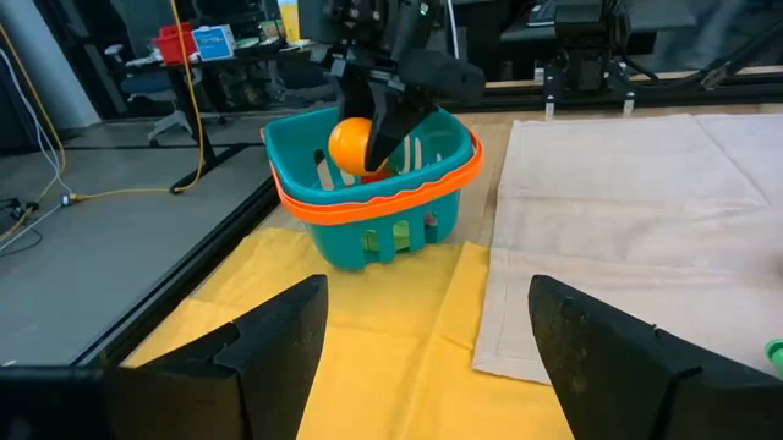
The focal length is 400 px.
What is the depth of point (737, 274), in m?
0.282
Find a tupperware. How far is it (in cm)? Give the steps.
Pixel: (373, 196)
Edges: (283, 203), (483, 150)
Size in the image = sqrt((483 - 283)^2 + (203 - 150)^2) = 207 px
Physical size ≈ 15.7 cm
Distance from the camera = focal length * physical size / size in the image = 400 * 15.7 / 207 = 30.3 cm
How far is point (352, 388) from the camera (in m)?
0.247
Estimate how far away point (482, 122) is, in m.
0.605
